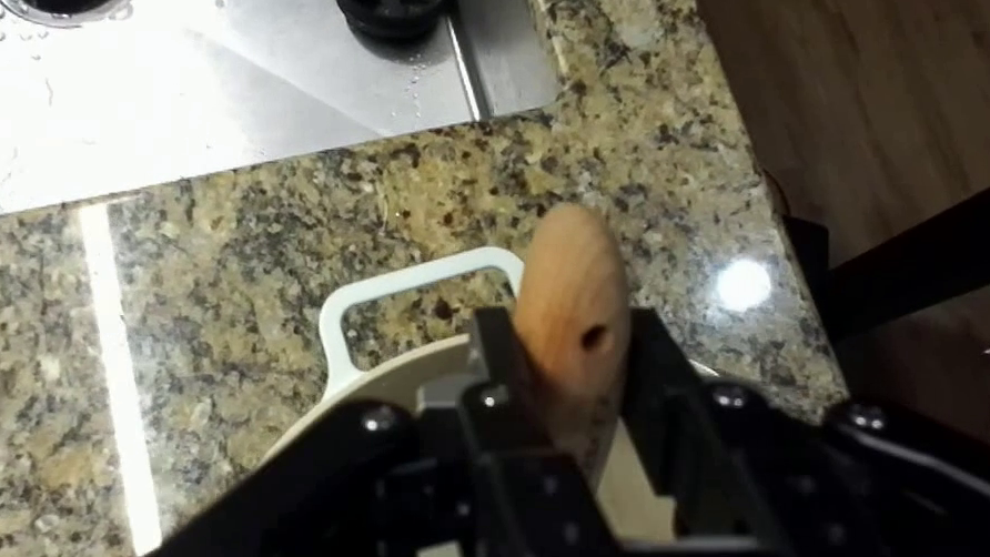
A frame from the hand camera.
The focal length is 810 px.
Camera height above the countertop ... 38.4 cm
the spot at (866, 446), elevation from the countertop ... 26.8 cm
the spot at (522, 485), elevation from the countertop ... 28.3 cm
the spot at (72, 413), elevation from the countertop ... 0.0 cm
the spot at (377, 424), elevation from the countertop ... 25.9 cm
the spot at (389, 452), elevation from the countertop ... 26.3 cm
